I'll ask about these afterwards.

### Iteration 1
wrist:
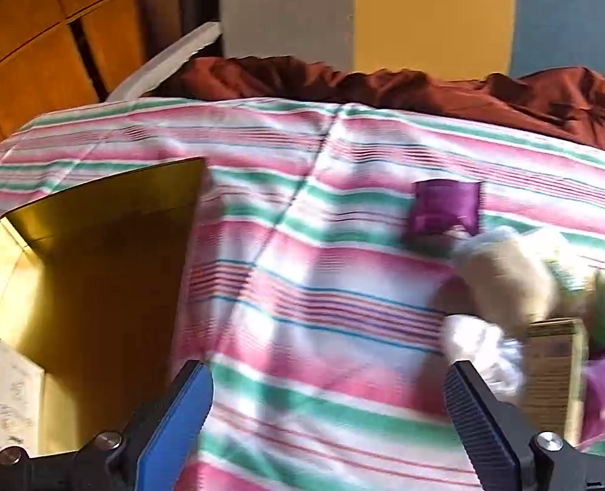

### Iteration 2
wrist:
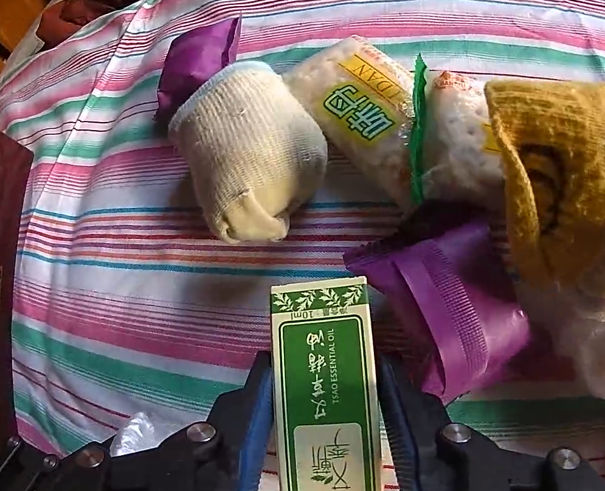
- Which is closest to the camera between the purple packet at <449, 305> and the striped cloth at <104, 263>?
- Out of the purple packet at <449, 305> and the striped cloth at <104, 263>, closest to the camera is the purple packet.
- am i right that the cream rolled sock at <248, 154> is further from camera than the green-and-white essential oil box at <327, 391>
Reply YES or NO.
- YES
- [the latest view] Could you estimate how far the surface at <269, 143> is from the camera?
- In camera coordinates, the surface at <269, 143> has a depth of 12.7 centimetres.
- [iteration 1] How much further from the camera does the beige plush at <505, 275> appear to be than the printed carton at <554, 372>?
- From the viewpoint, the beige plush at <505, 275> is farther than the printed carton at <554, 372> by approximately 4.7 centimetres.
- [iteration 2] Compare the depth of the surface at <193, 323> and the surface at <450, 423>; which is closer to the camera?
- Out of the surface at <193, 323> and the surface at <450, 423>, closest to the camera is the surface at <450, 423>.
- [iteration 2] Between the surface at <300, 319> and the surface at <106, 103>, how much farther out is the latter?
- The depth of the surface at <106, 103> minus the depth of the surface at <300, 319> comes out to 13.9 centimetres.
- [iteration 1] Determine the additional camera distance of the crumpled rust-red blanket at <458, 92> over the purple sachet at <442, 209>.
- From the camera, the crumpled rust-red blanket at <458, 92> is more distant than the purple sachet at <442, 209> by 13.4 centimetres.
